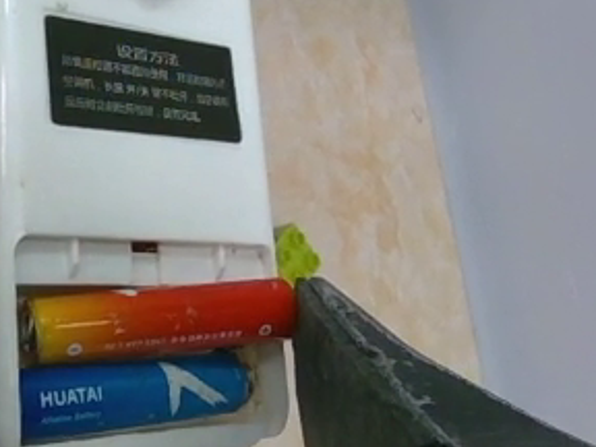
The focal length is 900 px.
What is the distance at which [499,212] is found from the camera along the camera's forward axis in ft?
2.357

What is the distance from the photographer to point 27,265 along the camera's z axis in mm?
122

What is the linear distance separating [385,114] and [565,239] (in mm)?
156

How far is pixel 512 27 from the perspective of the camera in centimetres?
70.2

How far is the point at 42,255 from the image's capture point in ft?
0.405

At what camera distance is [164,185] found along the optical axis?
138 mm

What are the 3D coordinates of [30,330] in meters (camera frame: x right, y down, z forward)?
(-0.038, 0.015, 0.123)

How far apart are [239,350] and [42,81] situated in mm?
53

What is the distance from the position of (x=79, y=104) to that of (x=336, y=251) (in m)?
0.494

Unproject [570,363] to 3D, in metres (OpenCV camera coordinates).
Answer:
(0.191, 0.099, 0.686)

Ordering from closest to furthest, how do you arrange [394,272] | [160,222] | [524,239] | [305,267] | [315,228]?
[160,222] → [305,267] → [315,228] → [394,272] → [524,239]

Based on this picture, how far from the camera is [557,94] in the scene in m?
0.682

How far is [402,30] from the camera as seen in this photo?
2.397ft

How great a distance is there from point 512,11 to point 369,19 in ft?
0.346

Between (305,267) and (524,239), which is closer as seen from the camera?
(305,267)

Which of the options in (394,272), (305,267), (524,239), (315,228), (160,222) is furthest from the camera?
(524,239)

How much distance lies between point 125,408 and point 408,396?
0.155ft

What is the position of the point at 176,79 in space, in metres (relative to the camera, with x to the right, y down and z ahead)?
(-0.020, -0.023, 0.143)

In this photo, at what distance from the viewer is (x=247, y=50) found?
0.511 ft

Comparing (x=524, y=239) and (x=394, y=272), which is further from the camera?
(x=524, y=239)

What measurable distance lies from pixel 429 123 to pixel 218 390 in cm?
61.1

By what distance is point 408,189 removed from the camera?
0.693 metres
